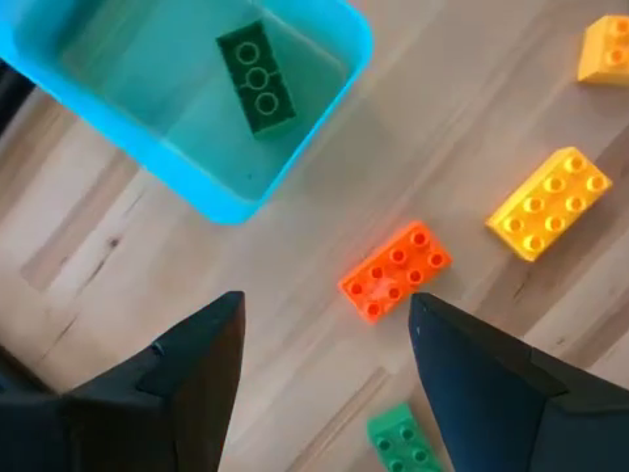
(1) Someone who gets it wrong says the orange block at column 408, row 261 is on which side of the gripper in the camera view, right or left?
1: right 2: left
Solution: 2
(2) Is the gripper's horizontal pixel coordinate larger or smaller than the yellow brick at column 569, row 184's, when x is measured from the left edge of the camera image?
1: smaller 2: larger
Solution: 1
(3) Zoomed in at the bottom of this image and scrolling up, which of the yellow brick at column 569, row 184 or the orange block at column 408, row 261 comes into view first?
1: the orange block 2: the yellow brick
Solution: 1
(4) If the camera had to face the teal bin at column 123, row 58 squarely, which way would it rotate, right or left?
1: left 2: right
Solution: 1
